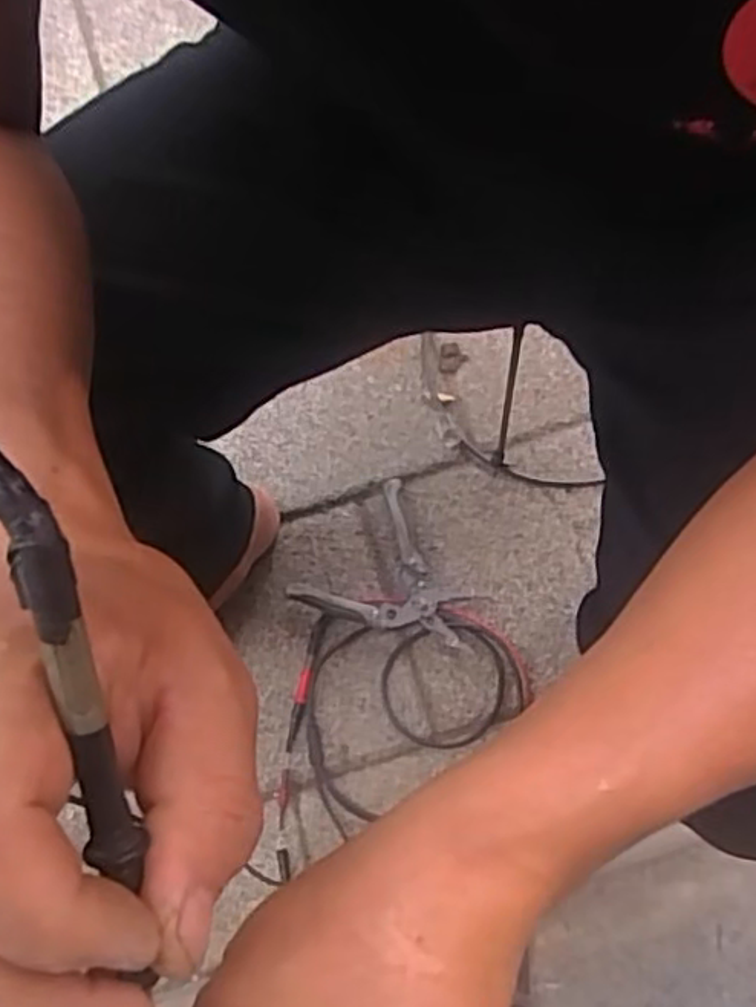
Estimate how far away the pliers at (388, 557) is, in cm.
87.5
